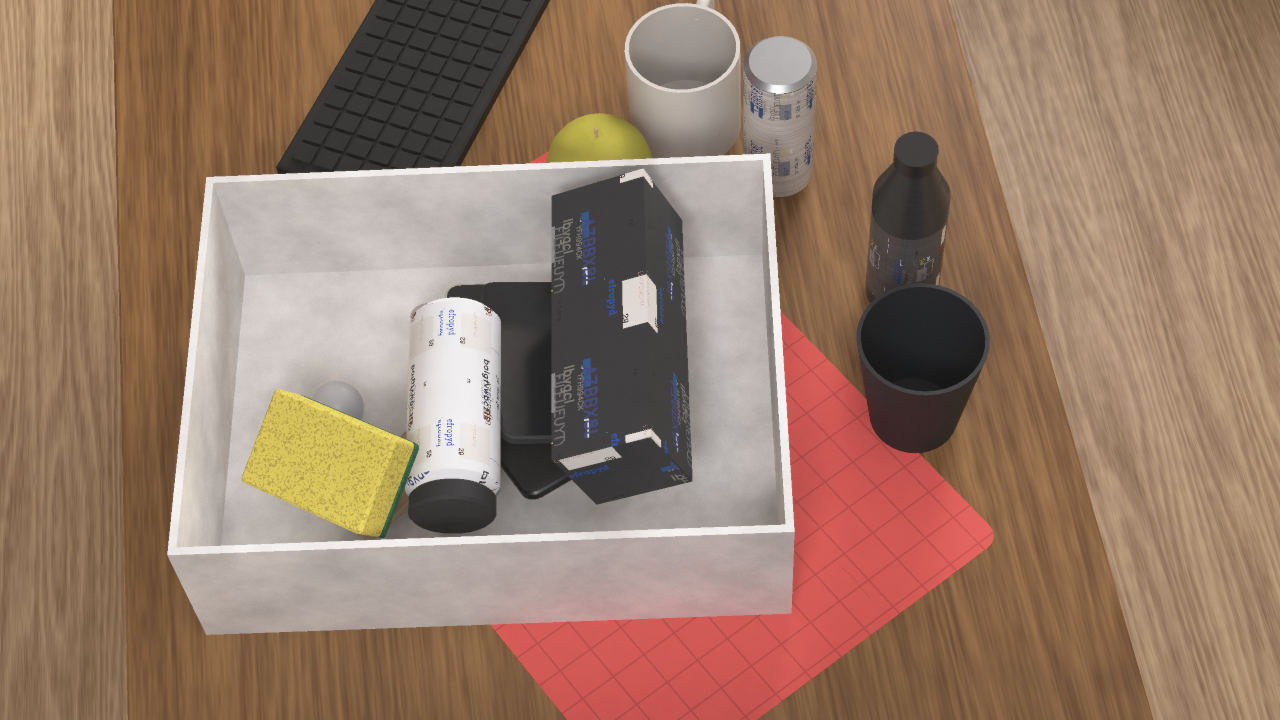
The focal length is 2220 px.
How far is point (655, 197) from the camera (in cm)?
153.5
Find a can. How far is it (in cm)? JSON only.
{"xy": [781, 110], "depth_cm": 159.9}
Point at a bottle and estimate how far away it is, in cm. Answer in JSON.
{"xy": [908, 218], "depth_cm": 152.8}
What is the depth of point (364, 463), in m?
1.446
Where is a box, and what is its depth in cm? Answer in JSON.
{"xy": [619, 339], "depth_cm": 146.1}
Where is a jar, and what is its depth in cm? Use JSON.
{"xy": [454, 415], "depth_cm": 147.3}
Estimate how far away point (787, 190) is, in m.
1.682
